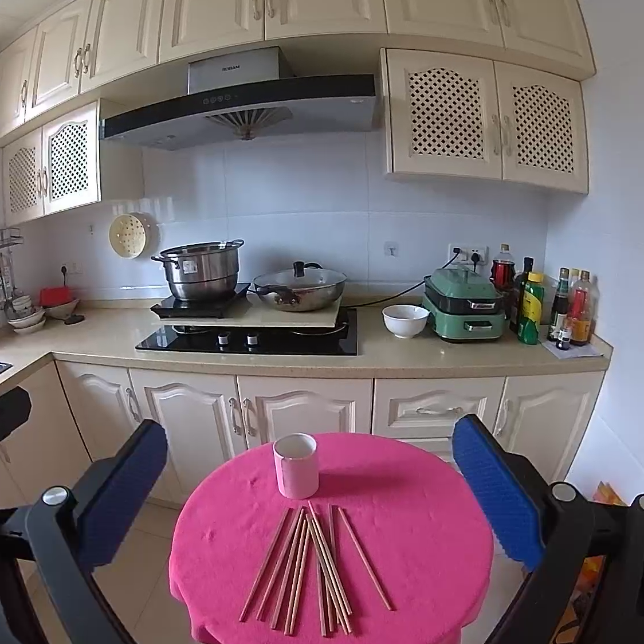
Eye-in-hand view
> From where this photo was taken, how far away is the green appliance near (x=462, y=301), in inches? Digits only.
39.6
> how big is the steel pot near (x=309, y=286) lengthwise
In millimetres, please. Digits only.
301
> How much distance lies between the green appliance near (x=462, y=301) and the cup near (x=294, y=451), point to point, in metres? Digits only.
0.687
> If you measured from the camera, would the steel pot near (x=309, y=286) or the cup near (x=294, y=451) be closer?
cup
